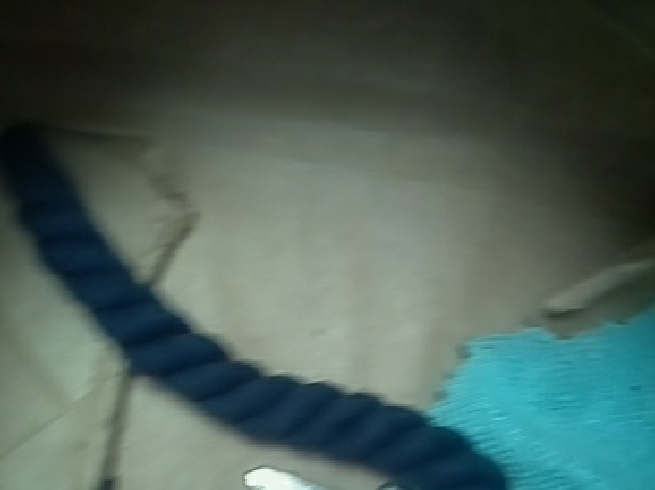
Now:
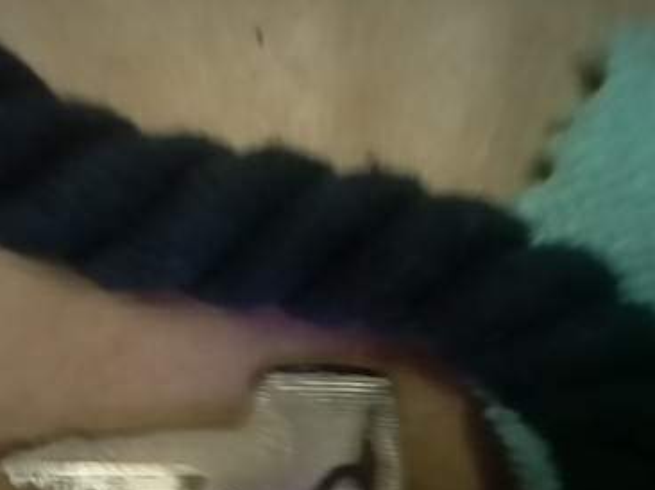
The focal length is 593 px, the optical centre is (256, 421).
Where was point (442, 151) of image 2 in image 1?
[396, 384]
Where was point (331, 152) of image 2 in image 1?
[346, 383]
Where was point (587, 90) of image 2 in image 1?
[462, 360]
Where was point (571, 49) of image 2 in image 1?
[455, 342]
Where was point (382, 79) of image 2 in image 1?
[368, 353]
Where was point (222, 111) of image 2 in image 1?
[297, 363]
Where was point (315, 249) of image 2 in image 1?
[336, 425]
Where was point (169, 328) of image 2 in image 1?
[266, 456]
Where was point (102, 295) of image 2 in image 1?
[237, 439]
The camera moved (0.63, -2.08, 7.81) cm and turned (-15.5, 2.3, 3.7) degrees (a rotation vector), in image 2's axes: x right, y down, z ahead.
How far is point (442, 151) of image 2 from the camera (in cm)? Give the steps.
Match in image 1: (396, 384)
Lens distortion: too large to triangulate
Depth: about 6.8 cm
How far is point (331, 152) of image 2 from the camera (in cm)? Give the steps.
Match in image 1: (346, 383)
Lens distortion: small
With the camera's turn undone = (346, 383) rotated by (15.5, -2.3, -3.7) degrees = (318, 210)
Shift in y = 210 - 152 = 58 px
Pixels from centre = 210 - 421 = -211 px
Depth = (focal length * move down - pixels from centre * move ahead) / shift = (593 * (-2.08) - (-211) * 7.81) / 58 = (-1233.44 - (-1647.91)) / 58 = 414.47 / 58 = 7.1 cm
